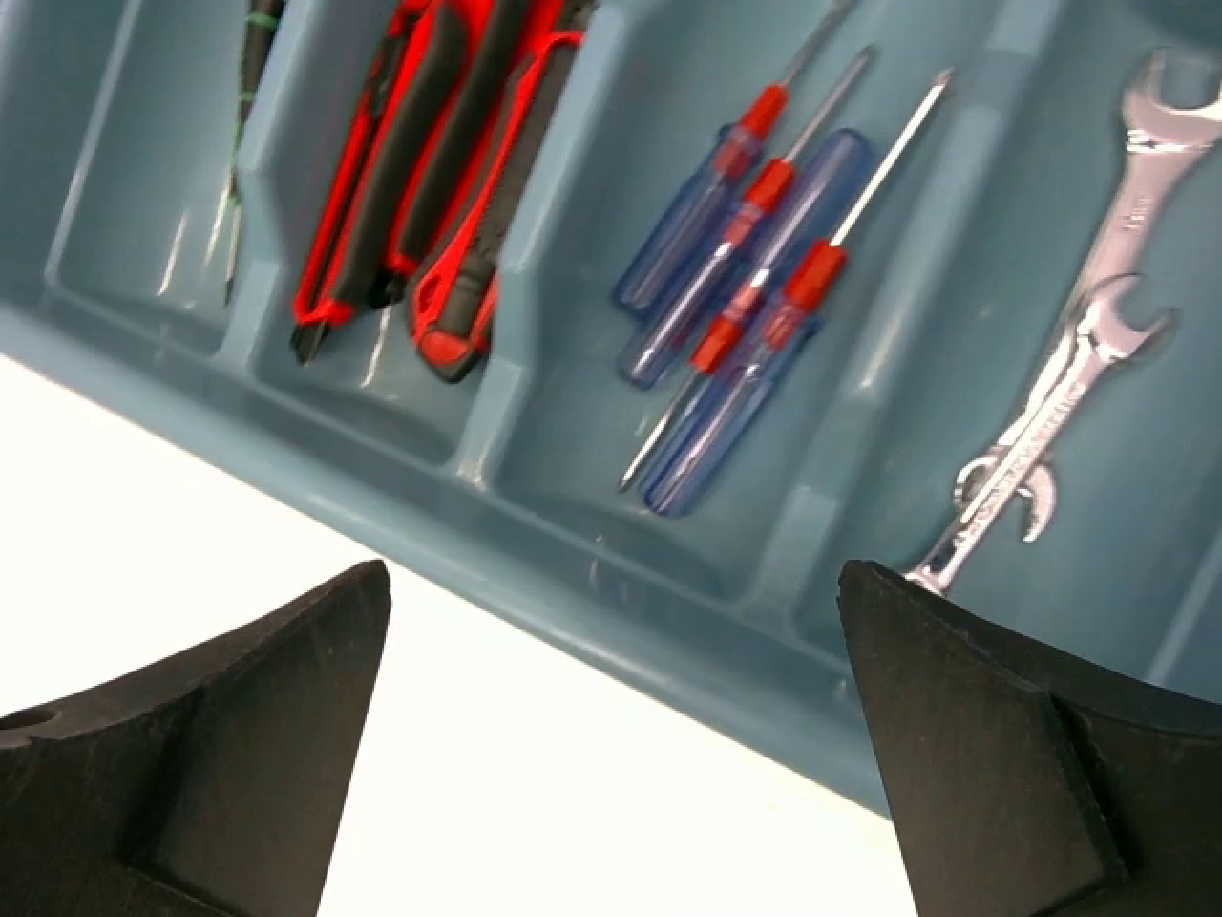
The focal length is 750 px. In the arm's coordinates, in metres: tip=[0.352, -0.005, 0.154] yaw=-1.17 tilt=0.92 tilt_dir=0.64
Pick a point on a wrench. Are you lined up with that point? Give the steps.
Wrench: at (1104, 342)
Going straight down, the gripper lands at: (729, 540)
Error right in the picture ~ 0.134 m
Error up in the picture ~ 0.069 m
Picture right, in the arm's axes = (cos(yaw), sin(yaw)) = (cos(-1.17), sin(-1.17)) = (0.390, -0.921)
Picture up, in the arm's axes = (-sin(yaw), cos(yaw)) = (0.921, 0.390)
Move = error right * picture right + error up * picture up = 0.134 * (0.390, -0.921) + 0.069 * (0.921, 0.390) = (0.116, -0.097) m
Target = tip + move = (0.352, -0.005) + (0.116, -0.097) = (0.468, -0.102) m
Distance to move = sqrt(0.116**2 + (-0.097)**2) = 0.151 m
Lined up (within 0.02 m)? 0.151 >= 0.02, so no
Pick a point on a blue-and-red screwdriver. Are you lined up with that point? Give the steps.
Blue-and-red screwdriver: at (707, 191)
Going straight down, the gripper lands at: (729, 540)
Error right in the picture ~ -0.003 m
Error up in the picture ~ 0.131 m
Picture right, in the arm's axes = (cos(yaw), sin(yaw)) = (cos(-1.17), sin(-1.17)) = (0.390, -0.921)
Picture up, in the arm's axes = (-sin(yaw), cos(yaw)) = (0.921, 0.390)
Move = error right * picture right + error up * picture up = -0.003 * (0.390, -0.921) + 0.131 * (0.921, 0.390) = (0.119, 0.054) m
Target = tip + move = (0.352, -0.005) + (0.119, 0.054) = (0.471, 0.049) m
Distance to move = sqrt(0.119**2 + 0.054**2) = 0.131 m
Lined up (within 0.02 m)? 0.131 >= 0.02, so no
